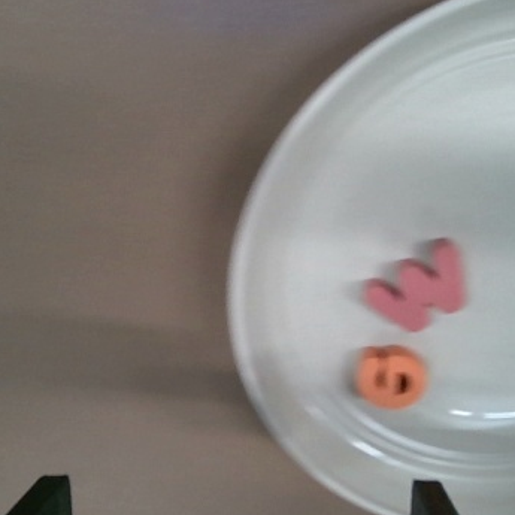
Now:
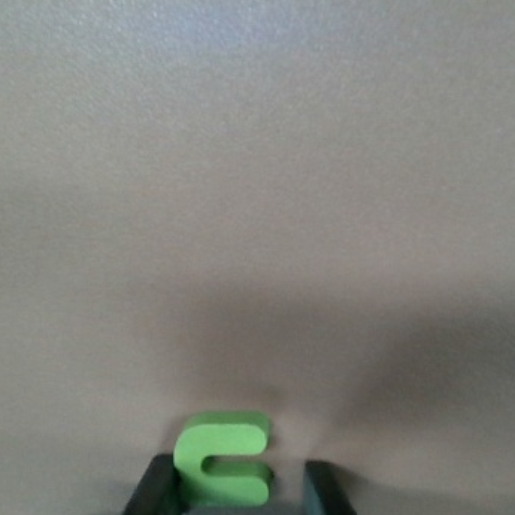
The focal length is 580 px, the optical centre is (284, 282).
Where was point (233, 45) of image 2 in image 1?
out of view
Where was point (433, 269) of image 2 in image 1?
out of view
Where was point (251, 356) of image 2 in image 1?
out of view
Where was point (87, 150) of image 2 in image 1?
out of view
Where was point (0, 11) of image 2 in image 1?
out of view
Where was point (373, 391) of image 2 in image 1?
out of view
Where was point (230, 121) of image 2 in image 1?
out of view
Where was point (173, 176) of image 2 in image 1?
out of view
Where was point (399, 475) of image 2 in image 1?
out of view
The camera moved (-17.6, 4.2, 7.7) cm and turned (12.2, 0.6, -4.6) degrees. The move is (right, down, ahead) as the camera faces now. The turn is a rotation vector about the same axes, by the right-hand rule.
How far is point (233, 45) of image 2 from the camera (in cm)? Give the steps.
In image 1: out of view, so can't triangulate
Depth ≈ 13.5 cm
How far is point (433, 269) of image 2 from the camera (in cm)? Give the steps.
In image 1: out of view, so can't triangulate
Depth ≈ 14.2 cm
